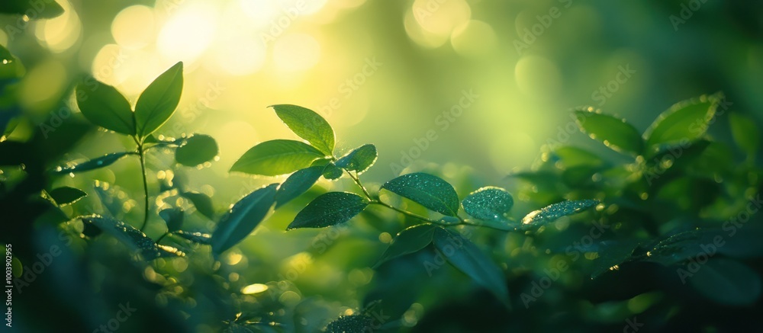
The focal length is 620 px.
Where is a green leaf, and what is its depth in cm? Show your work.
Pixel: (276, 158)
Endpoints: (230, 167), (323, 153)
Size in pixels = √((323 − 230)² + (167 − 153)²) = 94 px
Actual size ≈ 4.0 cm
Distance = focal length × actual size / size in pixels = 620 × 4.0 / 94 = 26.4 cm
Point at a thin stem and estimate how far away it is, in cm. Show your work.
Pixel: (145, 182)
Endpoints: (140, 142), (145, 228)
Size in pixels = √((145 − 140)² + (228 − 142)²) = 86 px
Actual size ≈ 3.9 cm
Distance = focal length × actual size / size in pixels = 620 × 3.9 / 86 = 28.1 cm
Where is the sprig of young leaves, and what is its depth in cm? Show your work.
Pixel: (352, 205)
Endpoints: (233, 165), (593, 205)
Size in pixels = √((593 − 233)² + (205 − 165)²) = 362 px
Actual size ≈ 15.1 cm
Distance = focal length × actual size / size in pixels = 620 × 15.1 / 362 = 25.9 cm
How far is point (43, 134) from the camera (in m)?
0.277
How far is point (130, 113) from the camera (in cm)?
27.2
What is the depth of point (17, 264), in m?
0.239
